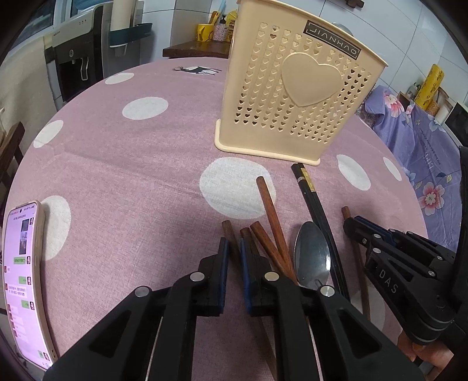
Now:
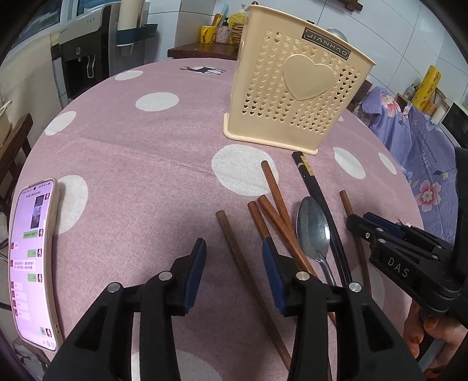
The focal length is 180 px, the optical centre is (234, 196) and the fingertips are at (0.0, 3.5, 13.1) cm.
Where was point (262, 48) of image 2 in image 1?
[255, 46]
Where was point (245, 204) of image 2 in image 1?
[237, 230]
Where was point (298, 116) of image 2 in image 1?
[299, 124]
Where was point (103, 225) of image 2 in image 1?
[86, 254]
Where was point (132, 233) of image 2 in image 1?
[115, 264]
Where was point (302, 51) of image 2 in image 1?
[304, 49]
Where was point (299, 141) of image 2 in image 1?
[300, 151]
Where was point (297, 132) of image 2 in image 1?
[298, 141]
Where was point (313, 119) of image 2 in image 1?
[316, 127]
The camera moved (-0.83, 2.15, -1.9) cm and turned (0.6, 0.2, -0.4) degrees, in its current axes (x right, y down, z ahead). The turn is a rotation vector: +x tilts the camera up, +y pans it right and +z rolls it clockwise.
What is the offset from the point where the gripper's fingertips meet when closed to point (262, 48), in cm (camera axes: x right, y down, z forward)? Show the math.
Same point in image 1: (255, 46)
Lens distortion: too large to triangulate
Depth ≈ 11.5 cm
Right of the camera ≈ 2.4 cm
Down from the camera ≈ -12.8 cm
From the fingertips = (right, down, depth) - fingertips = (2.4, -12.8, 11.5) - (0.0, 3.5, 13.1) = (2.4, -16.3, -1.6) cm
Between the fingers? no
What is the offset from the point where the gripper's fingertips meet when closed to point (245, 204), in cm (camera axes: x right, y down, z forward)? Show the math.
Same point in image 1: (237, 230)
Lens distortion: small
Corrected for the turn = (237, 230) rotated by (-0.6, -0.2, 0.4) degrees = (236, 232)
Parallax in y = 232 - 204 = 28 px
Pixels from centre = 232 - 196 = 36 px
Depth = (focal length · move down - pixels from centre · move ahead) / parallax = (180 · 2.15 - 36 · (-1.9)) / 28 = (387 - (-68.4)) / 28 = 455.4 / 28 = 16.3 cm
Right of the camera = (x - centre x) · depth / focal length = (245 - 234) · 16.3 / 180 = 1.0 cm
Down from the camera = (y - centre y) · depth / focal length = (204 - 196) · 16.3 / 180 = 0.7 cm
From the fingertips = (right, down, depth) - fingertips = (1.0, 0.7, 16.3) - (0.0, 3.5, 13.1) = (1.0, -2.8, 3.2) cm
Between the fingers? no
